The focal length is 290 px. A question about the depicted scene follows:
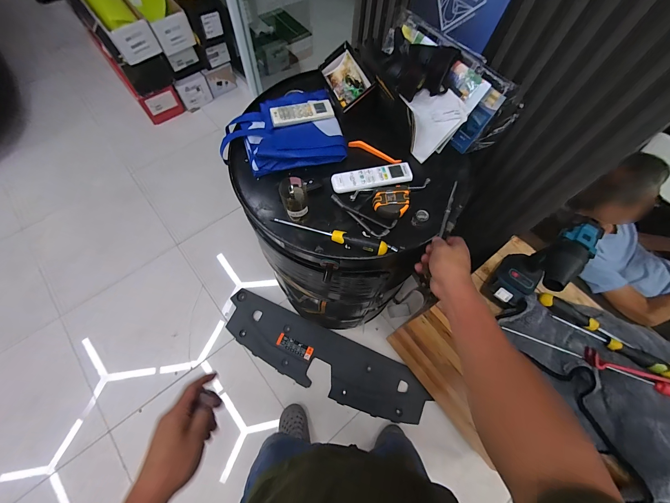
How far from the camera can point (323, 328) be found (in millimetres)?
1356

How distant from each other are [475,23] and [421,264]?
52.4 centimetres

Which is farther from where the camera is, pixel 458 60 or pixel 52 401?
pixel 52 401

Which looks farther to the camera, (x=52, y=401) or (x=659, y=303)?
(x=52, y=401)

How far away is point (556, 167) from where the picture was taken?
654 millimetres

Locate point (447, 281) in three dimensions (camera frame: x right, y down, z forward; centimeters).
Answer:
(16.5, 4.3, 42.0)

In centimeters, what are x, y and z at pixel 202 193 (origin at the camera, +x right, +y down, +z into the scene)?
(-92.0, -40.3, 198.5)

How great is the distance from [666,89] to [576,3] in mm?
202

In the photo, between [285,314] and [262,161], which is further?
[285,314]

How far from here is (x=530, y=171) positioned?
2.314 ft

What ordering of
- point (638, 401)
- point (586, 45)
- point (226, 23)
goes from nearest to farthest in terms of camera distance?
point (586, 45) → point (638, 401) → point (226, 23)

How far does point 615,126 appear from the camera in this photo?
53.1 centimetres

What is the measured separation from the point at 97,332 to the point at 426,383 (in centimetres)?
156.1

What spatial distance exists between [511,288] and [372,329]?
0.816 m

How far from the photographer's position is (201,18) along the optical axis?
1.581 metres

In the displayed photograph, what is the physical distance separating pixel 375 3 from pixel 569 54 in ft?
1.677

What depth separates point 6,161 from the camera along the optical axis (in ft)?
5.749

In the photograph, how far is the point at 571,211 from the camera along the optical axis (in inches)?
38.83

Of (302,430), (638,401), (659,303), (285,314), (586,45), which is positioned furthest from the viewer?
(285,314)

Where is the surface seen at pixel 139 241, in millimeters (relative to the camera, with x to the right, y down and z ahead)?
(-1249, -61, 1833)

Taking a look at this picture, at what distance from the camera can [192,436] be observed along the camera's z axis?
13.55 inches

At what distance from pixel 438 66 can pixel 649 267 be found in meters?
1.141

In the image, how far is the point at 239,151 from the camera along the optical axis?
0.684m
